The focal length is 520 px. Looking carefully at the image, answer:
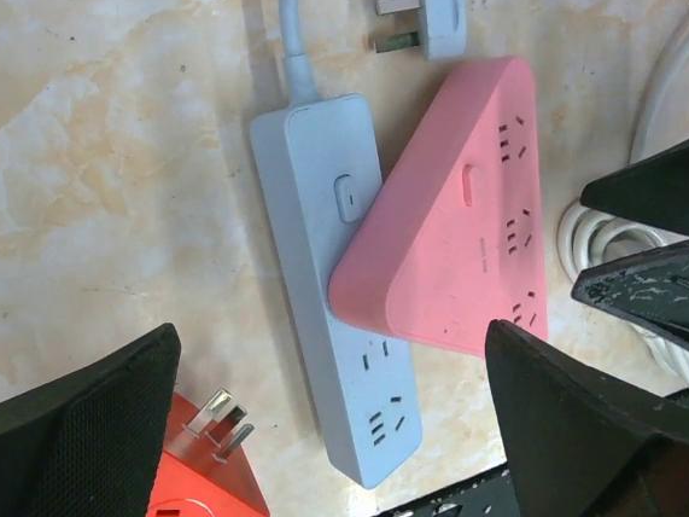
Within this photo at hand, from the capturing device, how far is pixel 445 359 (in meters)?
0.288

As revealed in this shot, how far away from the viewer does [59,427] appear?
0.079 m

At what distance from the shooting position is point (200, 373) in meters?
0.232

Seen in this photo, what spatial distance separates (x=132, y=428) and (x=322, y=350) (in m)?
0.115

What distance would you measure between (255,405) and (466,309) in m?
0.109

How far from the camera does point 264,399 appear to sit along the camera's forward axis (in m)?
0.248

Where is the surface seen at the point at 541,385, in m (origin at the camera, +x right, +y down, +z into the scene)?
(0.042, 0.027, 0.111)

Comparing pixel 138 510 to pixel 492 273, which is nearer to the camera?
pixel 138 510

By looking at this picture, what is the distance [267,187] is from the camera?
0.662 feet

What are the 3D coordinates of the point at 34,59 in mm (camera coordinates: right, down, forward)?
(-108, -69, 179)

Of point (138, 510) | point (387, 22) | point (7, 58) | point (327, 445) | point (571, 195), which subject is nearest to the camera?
point (138, 510)

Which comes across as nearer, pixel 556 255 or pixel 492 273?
pixel 492 273

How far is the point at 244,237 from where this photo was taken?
225 millimetres

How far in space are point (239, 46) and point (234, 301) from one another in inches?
4.16

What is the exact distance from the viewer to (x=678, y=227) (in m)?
0.266

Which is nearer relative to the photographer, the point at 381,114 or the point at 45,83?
the point at 45,83

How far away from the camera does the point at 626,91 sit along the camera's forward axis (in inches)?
11.60

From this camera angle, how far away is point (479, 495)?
1.064 ft

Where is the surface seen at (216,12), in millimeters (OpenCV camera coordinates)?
(-49, -94, 199)

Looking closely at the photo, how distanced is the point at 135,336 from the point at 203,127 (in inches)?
3.57

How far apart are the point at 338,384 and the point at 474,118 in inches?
4.81

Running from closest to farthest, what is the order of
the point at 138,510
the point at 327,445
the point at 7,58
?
the point at 138,510 → the point at 7,58 → the point at 327,445

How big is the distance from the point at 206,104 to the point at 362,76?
69mm
